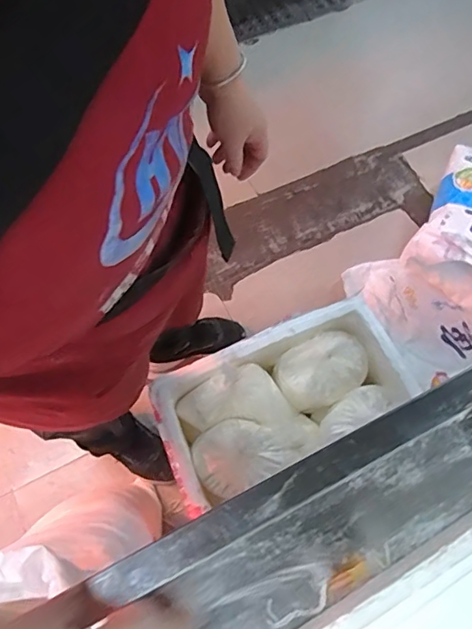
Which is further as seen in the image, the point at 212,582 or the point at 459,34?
the point at 459,34

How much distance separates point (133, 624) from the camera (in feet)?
1.22

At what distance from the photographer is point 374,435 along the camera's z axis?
465mm

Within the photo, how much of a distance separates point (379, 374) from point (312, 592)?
61.2cm

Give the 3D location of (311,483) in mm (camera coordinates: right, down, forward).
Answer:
(64, 143, 442)

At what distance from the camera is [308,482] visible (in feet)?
1.45

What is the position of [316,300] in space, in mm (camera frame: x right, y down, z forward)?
(220, -38, 1416)

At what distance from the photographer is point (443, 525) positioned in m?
0.51

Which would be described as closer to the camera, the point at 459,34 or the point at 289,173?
the point at 289,173

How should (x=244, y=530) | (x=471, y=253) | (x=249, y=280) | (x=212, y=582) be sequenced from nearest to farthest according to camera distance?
(x=244, y=530)
(x=212, y=582)
(x=471, y=253)
(x=249, y=280)

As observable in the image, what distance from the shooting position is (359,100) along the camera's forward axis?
195.5cm

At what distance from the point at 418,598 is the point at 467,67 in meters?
2.22

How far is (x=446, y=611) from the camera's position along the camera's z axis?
0.48 metres

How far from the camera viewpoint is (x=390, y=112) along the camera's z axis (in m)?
1.99

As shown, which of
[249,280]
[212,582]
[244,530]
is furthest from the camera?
[249,280]

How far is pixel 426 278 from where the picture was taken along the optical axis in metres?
1.43

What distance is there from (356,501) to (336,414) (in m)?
0.54

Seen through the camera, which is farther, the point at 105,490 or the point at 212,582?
the point at 105,490

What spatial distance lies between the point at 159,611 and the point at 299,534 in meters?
0.15

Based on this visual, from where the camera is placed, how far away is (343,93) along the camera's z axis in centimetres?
193.4

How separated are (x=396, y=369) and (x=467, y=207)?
551 mm

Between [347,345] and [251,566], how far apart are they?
2.069ft

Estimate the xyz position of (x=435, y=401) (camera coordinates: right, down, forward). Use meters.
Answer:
(0.185, 0.080, 0.478)
